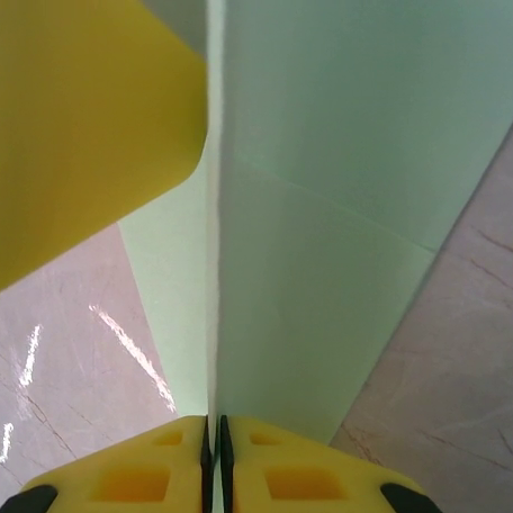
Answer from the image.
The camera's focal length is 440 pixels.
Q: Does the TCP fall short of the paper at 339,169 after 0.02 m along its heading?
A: no
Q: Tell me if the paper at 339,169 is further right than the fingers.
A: yes
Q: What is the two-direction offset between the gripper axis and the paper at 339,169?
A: 0.021 m right; 0.055 m up
